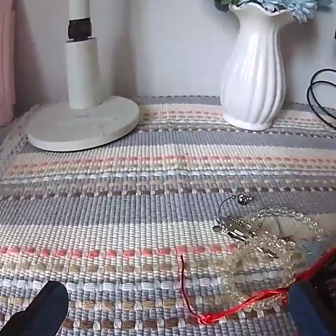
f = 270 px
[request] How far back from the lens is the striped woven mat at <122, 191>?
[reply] 242 millimetres.
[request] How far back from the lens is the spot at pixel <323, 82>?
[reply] 451 millimetres.
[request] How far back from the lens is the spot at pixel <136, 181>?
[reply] 255 millimetres.
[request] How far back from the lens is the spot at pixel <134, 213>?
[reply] 219 millimetres.
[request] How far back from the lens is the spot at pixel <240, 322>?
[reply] 139 millimetres.
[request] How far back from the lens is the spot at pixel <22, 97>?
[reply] 431 millimetres.
